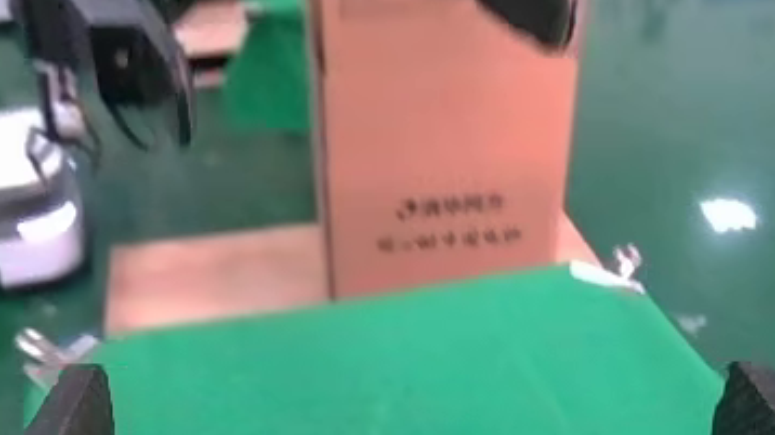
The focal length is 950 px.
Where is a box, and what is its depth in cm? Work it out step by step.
Pixel: (444, 96)
Endpoints: (314, 137), (570, 137)
Apparent size = 570 − 314 = 256 px
Physical size ≈ 34.0 cm
Distance = focal length × physical size ÷ apparent size = 950 × 34.0 ÷ 256 = 126.2 cm
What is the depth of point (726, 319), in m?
1.657
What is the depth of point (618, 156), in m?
2.109
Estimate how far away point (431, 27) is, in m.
1.152
